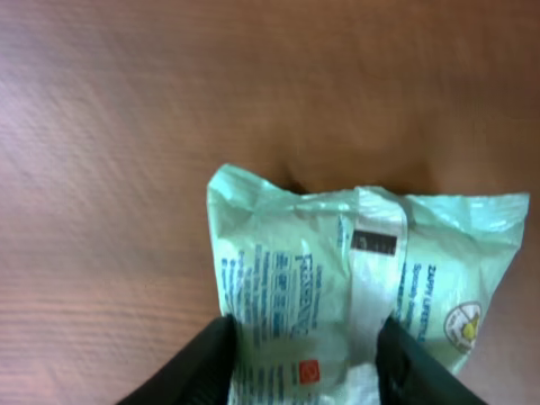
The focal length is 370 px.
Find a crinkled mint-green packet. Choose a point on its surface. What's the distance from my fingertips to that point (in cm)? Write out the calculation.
Where the fingertips would meet: at (304, 335), depth ~ 9.5 cm
Crinkled mint-green packet: at (336, 260), depth ~ 9.3 cm
Forward = object depth - fingertip depth = 9.3 - 9.5 = -0.2 cm
Right of the fingertips ~ 0.8 cm
Down from the fingertips ~ -2.0 cm
Straight-line distance = sqrt(forward**2 + right**2 + down**2) = sqrt((-0.2)**2 + 0.8**2 + (-2.0)**2) = 2.2 cm
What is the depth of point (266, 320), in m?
0.092
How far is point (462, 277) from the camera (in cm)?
9.4
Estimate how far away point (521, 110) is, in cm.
11.0
